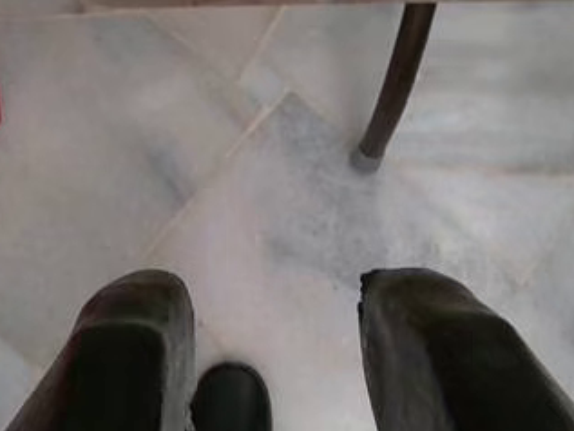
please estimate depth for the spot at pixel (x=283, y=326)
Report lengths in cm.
Estimated at 66.7 centimeters.
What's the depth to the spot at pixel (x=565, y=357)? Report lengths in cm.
Depth: 67.4 centimeters.
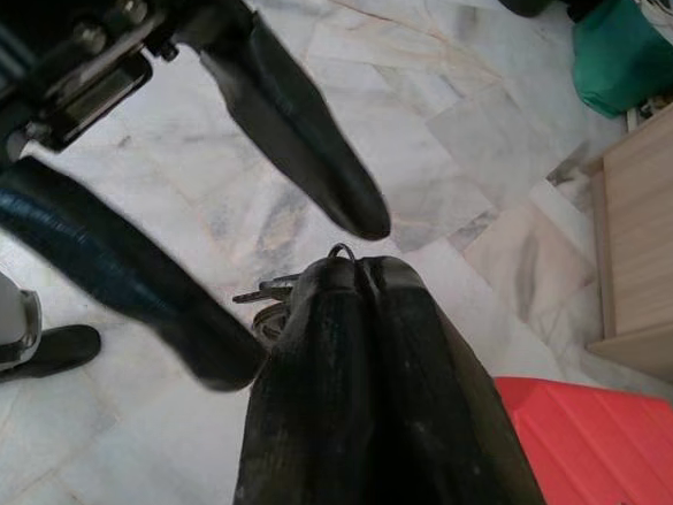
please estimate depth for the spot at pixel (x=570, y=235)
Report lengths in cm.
Estimated at 124.5 centimeters.
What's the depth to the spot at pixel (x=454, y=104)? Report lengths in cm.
Depth: 128.7 centimeters.
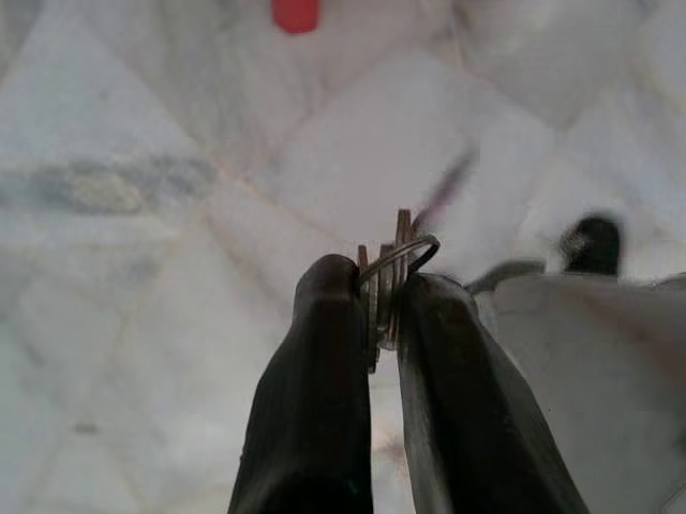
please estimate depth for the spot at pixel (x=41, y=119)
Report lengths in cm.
Estimated at 62.2 centimeters.
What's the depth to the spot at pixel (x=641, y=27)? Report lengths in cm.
Depth: 60.7 centimeters.
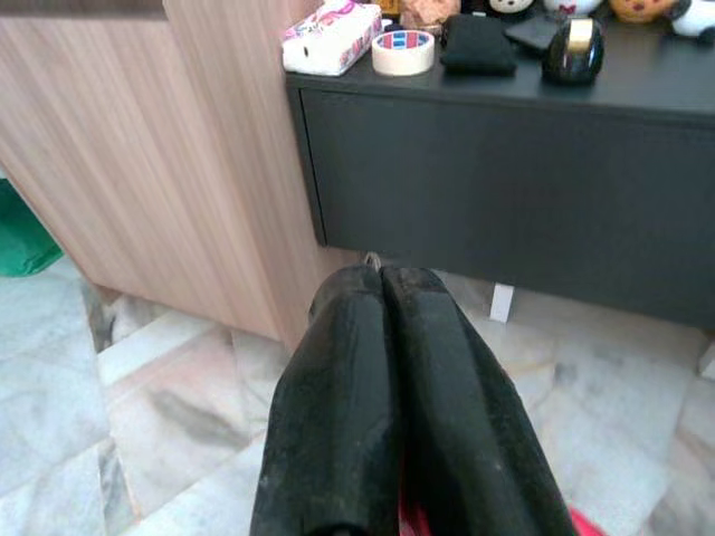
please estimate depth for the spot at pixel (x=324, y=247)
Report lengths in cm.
Estimated at 94.8 centimeters.
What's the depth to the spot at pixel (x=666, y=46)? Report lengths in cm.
Depth: 64.1 centimeters.
